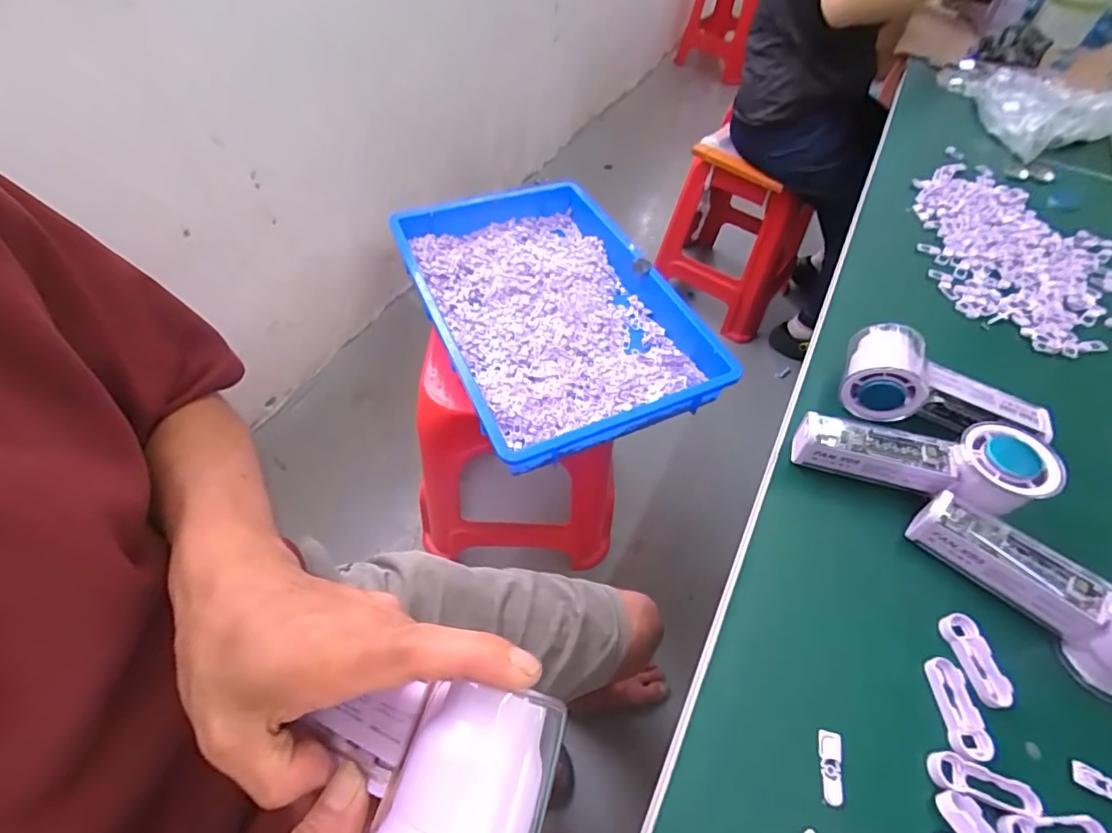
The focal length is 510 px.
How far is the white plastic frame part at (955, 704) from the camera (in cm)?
29.7
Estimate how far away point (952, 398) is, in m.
0.386
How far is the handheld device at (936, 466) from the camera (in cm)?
36.4
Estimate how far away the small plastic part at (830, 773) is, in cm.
27.7
